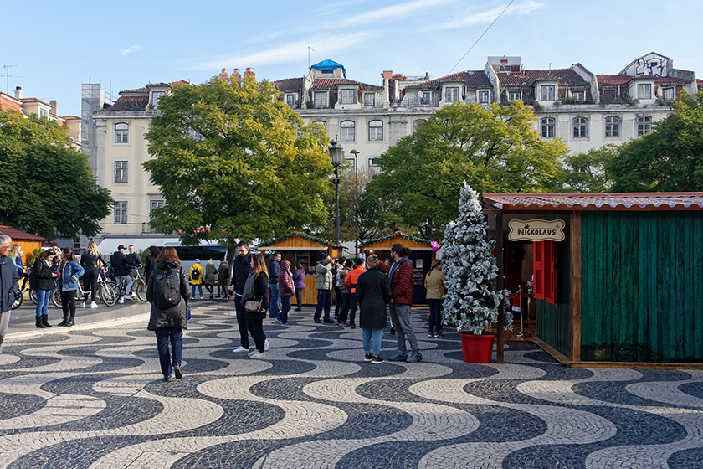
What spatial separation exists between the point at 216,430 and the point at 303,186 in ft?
88.6

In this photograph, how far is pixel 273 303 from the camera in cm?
1738

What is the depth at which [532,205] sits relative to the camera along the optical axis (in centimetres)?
981

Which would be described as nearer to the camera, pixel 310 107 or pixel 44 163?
pixel 44 163

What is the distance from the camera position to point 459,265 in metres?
10.6

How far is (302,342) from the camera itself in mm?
12977

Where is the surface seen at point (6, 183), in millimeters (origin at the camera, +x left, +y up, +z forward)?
(21291, 3123, 39375)

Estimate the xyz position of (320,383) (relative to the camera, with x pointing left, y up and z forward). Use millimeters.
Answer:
(420, -1998, 8539)

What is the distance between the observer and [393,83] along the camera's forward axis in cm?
5825

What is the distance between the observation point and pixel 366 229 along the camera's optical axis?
44.4m

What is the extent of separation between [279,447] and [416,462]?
1.23 metres

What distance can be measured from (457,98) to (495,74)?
4695 mm

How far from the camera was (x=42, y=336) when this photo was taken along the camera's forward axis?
13.2 metres

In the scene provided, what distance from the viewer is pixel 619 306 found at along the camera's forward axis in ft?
33.7

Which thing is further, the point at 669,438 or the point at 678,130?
the point at 678,130

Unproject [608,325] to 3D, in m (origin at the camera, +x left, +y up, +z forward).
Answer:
(-4.14, -1.46, 10.28)

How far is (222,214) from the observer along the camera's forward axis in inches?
1291

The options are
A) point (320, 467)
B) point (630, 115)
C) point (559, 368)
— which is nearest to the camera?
point (320, 467)

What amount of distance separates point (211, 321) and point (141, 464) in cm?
1256

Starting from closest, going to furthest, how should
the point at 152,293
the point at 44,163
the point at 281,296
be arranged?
the point at 152,293, the point at 281,296, the point at 44,163

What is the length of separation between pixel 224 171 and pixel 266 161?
7.98ft

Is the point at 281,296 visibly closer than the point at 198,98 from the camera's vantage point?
Yes

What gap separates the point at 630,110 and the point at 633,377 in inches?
1933
